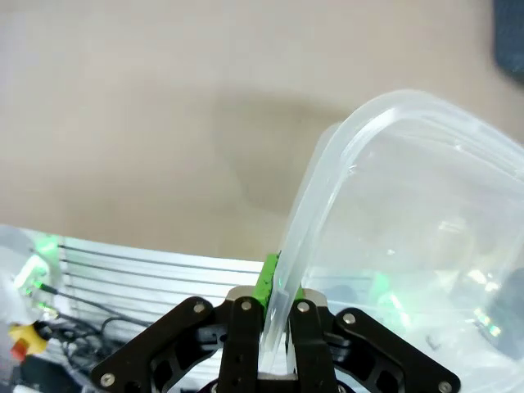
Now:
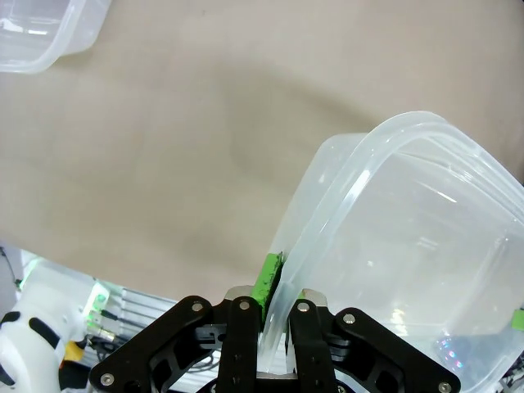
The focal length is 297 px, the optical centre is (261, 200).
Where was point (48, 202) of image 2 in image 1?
out of view
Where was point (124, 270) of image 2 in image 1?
[14, 206]
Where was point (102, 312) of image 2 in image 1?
[42, 286]
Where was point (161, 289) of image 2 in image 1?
[47, 223]
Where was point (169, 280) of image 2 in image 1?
[51, 209]
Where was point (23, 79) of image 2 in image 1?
out of view
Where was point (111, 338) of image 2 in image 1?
[56, 317]
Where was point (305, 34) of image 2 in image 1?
out of view
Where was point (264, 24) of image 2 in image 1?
out of view
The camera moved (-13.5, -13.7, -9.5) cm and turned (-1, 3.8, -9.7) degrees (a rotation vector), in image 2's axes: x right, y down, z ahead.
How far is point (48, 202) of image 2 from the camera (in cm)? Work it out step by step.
Match in image 1: out of view, so can't triangulate
Depth by eye ≈ 29.3 cm
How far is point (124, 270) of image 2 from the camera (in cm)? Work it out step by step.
Match in image 1: (14, 206)
Lens distortion: too large to triangulate
Depth by eye ≈ 34.0 cm
